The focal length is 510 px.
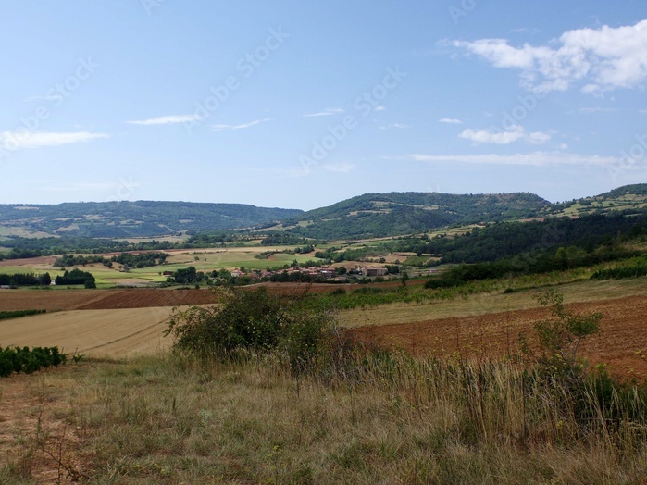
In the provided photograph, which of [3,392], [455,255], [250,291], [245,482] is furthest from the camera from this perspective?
[455,255]

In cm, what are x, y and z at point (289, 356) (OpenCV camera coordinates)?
(-69, 230, 1012)

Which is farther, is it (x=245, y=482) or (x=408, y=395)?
(x=408, y=395)

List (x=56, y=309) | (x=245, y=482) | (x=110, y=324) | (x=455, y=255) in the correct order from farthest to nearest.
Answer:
(x=455, y=255)
(x=56, y=309)
(x=110, y=324)
(x=245, y=482)

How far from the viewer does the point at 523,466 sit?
461cm

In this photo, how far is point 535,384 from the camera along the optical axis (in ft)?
18.8

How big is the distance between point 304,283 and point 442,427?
16.3m

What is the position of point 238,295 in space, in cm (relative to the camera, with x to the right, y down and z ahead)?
(-236, 148, 1394)

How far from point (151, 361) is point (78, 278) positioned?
52423mm

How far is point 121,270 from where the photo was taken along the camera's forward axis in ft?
228

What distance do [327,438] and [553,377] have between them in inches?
106

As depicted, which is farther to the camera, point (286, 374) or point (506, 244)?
point (506, 244)

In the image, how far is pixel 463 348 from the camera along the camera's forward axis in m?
12.1

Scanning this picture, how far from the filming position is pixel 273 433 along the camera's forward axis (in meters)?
5.74

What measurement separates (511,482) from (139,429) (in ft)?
13.6

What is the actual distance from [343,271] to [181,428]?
52.3 metres

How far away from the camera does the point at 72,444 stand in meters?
5.42

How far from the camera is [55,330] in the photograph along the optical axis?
33.3 metres

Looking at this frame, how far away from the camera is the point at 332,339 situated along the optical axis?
36.7 feet

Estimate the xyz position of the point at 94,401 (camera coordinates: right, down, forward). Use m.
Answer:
(-3.47, 2.42, 7.46)

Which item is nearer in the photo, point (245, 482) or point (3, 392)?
point (245, 482)

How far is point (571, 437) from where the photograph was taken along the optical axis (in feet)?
16.6

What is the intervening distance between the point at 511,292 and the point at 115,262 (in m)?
57.9
